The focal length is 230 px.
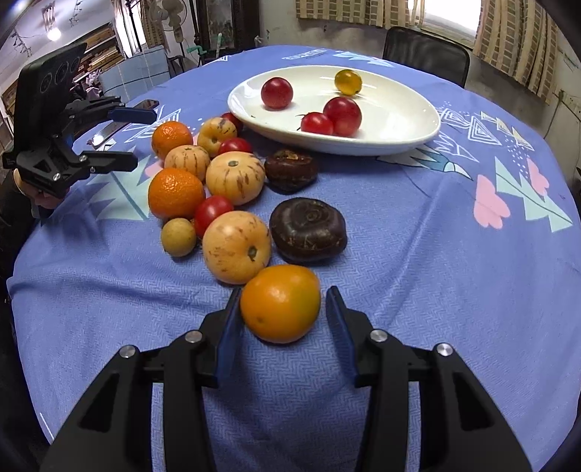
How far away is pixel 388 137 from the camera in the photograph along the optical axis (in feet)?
0.701

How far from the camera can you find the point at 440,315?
0.366 ft

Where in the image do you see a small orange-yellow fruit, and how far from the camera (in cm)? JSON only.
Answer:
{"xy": [280, 304], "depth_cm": 9.5}

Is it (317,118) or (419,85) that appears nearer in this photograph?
(317,118)

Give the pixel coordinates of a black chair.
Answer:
[427, 54]

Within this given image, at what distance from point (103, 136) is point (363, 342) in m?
0.500

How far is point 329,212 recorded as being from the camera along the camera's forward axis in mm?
137

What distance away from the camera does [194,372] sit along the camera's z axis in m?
0.059

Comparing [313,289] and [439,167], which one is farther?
[439,167]

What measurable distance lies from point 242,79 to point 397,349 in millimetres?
465

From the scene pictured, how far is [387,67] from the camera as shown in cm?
40.5

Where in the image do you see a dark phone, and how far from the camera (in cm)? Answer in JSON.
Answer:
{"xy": [145, 103], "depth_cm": 35.4}

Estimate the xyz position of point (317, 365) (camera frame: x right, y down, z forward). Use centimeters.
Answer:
(1.4, 6.5, 10.1)

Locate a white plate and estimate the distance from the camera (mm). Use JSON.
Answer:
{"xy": [408, 140], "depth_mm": 159}

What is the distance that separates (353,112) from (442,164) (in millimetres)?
109

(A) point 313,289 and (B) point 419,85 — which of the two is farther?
(B) point 419,85

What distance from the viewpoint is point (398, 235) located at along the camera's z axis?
0.476ft

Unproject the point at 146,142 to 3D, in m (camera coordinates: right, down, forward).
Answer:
(-0.197, -0.128, 0.250)

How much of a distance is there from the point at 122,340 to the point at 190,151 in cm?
15.6

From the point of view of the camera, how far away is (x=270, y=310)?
95 mm

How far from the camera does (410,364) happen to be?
0.209 ft
